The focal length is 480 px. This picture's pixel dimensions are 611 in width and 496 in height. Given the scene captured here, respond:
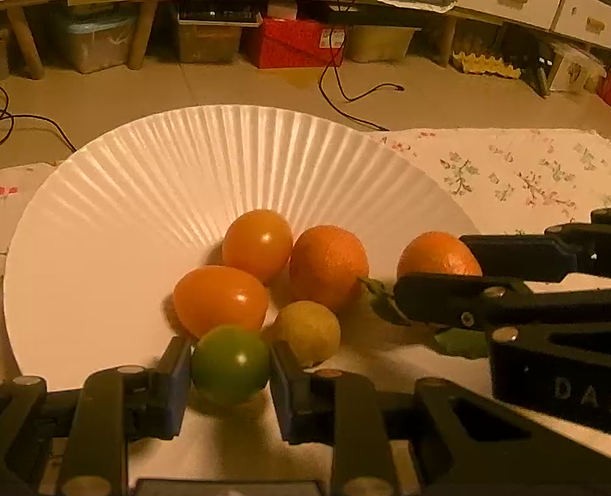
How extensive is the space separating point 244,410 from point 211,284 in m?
0.050

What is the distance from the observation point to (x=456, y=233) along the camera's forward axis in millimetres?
231

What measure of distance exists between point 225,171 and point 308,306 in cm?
9.2

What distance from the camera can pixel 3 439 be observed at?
63 millimetres

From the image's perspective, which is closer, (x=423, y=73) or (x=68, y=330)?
(x=68, y=330)

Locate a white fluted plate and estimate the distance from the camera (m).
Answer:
[148,174], 0.221 m

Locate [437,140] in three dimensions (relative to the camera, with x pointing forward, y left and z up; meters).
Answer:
(0.353, -0.103, 0.082)

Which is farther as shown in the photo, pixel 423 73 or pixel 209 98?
pixel 423 73

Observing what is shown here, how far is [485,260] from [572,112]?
152.8cm

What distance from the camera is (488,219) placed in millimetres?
303

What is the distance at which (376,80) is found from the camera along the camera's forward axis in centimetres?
114.7

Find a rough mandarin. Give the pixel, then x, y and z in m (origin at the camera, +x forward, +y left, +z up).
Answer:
(328, 264), at (0.197, -0.009, -0.007)

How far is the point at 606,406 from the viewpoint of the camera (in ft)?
0.281

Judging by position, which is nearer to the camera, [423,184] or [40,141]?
[423,184]

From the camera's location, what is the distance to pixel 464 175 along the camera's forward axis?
0.333 meters

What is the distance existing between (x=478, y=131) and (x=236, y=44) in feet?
2.636

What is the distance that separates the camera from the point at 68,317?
159mm

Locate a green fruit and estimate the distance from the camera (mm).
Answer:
(231, 363), 148 mm

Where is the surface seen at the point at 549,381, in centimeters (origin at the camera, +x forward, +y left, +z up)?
(9.9, -5.9, -3.1)

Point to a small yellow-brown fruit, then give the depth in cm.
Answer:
(307,332), 18.4 cm

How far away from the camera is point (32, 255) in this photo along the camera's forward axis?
0.533ft

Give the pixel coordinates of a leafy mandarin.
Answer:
(439, 256)
